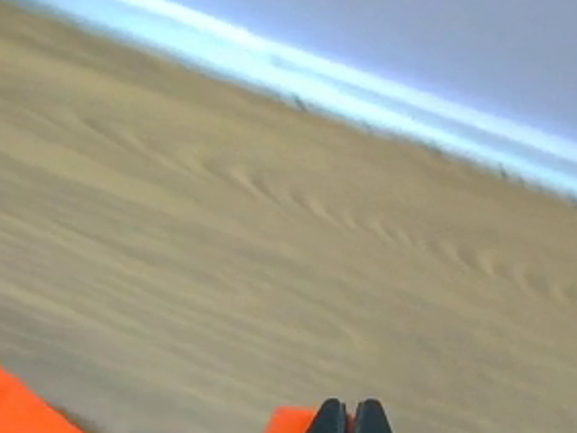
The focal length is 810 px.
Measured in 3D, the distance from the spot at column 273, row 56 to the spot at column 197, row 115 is 69 millimeters.
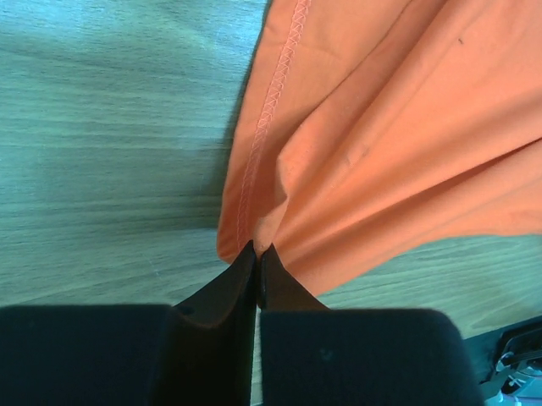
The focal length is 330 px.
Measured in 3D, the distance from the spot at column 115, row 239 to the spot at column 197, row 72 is 85 millimeters.
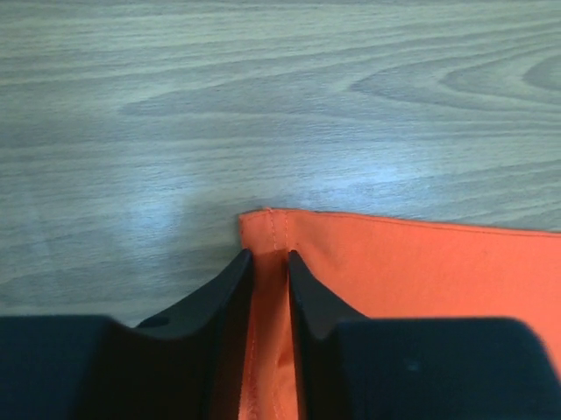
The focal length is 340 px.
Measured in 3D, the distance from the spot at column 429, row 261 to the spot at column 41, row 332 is 164 millimeters.
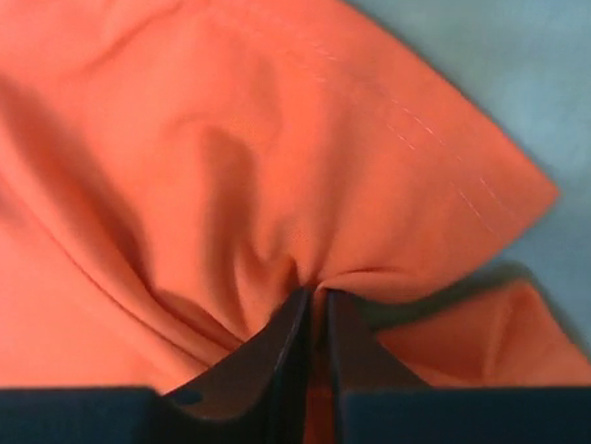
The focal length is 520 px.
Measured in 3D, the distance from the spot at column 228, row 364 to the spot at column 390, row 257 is 60 millimeters.
